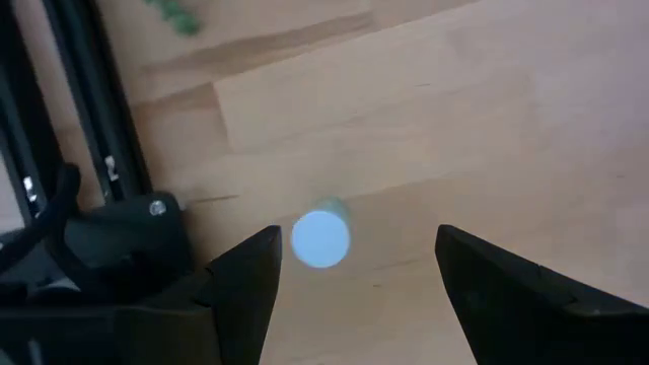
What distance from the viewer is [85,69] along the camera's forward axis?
0.199m

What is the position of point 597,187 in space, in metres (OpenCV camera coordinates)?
(0.163, 0.001, 0.196)

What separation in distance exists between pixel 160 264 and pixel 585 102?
0.270 meters

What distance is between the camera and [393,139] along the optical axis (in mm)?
203

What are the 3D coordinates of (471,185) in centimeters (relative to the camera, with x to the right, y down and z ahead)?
(8.9, 0.0, 20.2)

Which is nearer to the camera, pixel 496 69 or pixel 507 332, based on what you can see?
pixel 507 332

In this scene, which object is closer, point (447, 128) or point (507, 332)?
point (507, 332)

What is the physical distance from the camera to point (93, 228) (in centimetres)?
19.2

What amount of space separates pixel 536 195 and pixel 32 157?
309mm

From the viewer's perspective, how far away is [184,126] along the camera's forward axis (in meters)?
0.213

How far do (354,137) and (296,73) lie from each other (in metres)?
0.054

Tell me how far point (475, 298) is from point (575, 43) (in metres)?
0.192

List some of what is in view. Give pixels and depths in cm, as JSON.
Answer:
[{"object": "pale bottle", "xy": [321, 236], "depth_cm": 14.9}]

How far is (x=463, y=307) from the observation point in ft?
0.278

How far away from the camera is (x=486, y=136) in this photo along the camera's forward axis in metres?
0.199

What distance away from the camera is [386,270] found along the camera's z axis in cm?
21.0

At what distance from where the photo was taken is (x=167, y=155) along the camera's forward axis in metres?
0.215
